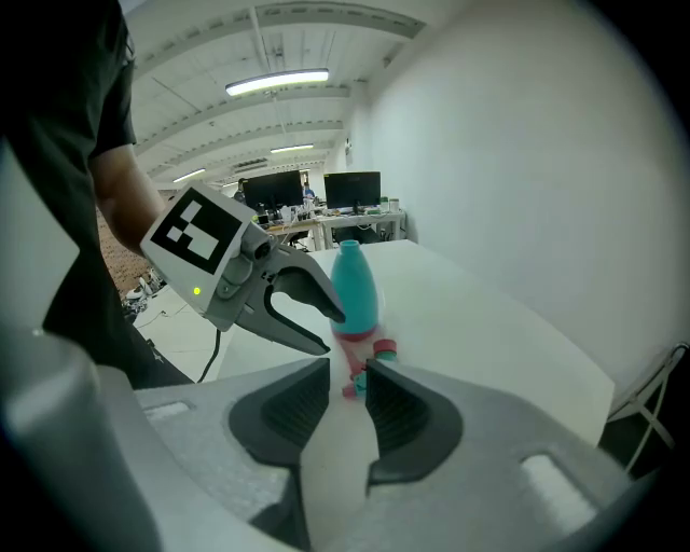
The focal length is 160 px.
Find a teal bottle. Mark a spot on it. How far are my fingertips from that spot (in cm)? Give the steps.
Where the fingertips would meet: pixel (336, 354), depth ≈ 10.7 cm
Teal bottle: pixel (350, 276), depth ≈ 20.6 cm
Forward = object depth - fingertip depth = 20.6 - 10.7 = 9.9 cm
Right of the fingertips ≈ 1.2 cm
Down from the fingertips ≈ -5.4 cm
Straight-line distance = sqrt(forward^2 + right^2 + down^2) = sqrt(9.9^2 + 1.2^2 + (-5.4)^2) = 11.3 cm
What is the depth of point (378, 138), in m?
1.775
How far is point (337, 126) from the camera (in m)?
2.854
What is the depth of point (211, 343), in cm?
111.2
